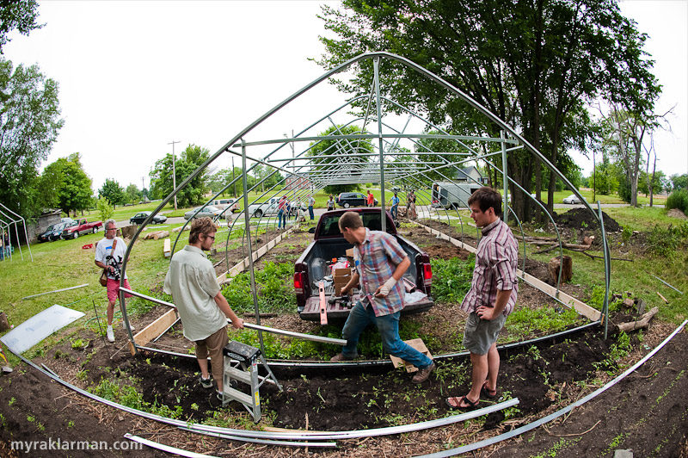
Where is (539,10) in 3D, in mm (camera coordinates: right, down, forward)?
(6338, -7062, 11641)

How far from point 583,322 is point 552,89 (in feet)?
39.0

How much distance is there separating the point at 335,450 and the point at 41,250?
22342 millimetres

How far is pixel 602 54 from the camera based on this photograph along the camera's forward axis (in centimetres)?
1177

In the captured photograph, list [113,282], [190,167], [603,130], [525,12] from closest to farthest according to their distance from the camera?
1. [113,282]
2. [525,12]
3. [603,130]
4. [190,167]

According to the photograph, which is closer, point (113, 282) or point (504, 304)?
point (504, 304)

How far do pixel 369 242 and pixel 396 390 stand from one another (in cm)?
156

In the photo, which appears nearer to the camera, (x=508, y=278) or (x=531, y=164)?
(x=508, y=278)

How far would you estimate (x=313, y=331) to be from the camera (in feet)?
18.1

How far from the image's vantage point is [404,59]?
3.85 metres

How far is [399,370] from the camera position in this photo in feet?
13.2

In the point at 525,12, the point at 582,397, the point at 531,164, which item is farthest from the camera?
the point at 531,164

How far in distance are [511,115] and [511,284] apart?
15602 mm

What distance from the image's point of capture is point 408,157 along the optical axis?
14422mm

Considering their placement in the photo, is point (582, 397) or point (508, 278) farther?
point (582, 397)

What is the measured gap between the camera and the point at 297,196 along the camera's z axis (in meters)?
17.6

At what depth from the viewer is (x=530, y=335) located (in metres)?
4.79

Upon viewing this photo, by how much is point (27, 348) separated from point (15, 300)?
14.0 feet

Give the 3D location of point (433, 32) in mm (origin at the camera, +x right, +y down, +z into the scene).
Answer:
(3230, -7062, 12914)

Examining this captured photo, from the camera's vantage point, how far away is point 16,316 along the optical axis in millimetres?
7262

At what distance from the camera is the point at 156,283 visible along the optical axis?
8844 millimetres

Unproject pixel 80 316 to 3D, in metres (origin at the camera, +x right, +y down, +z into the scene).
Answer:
(-4.38, 1.45, 5.96)

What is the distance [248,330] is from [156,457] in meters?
2.56
